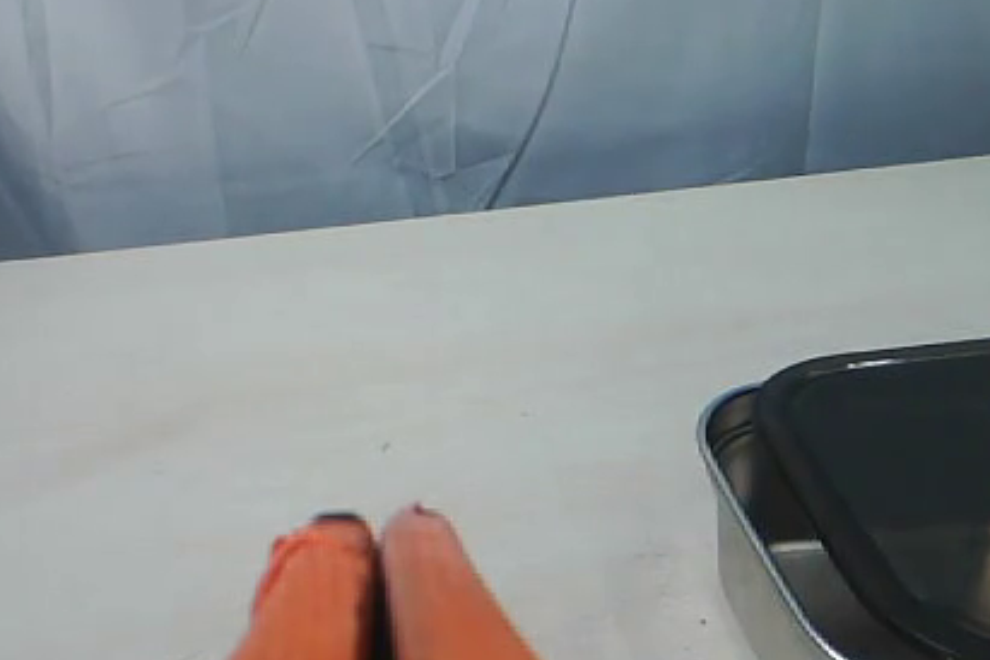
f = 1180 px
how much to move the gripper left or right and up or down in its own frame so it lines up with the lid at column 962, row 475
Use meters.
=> Right by 0.187 meters / down by 0.115 meters
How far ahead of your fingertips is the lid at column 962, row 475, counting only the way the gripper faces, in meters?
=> 0.231 meters
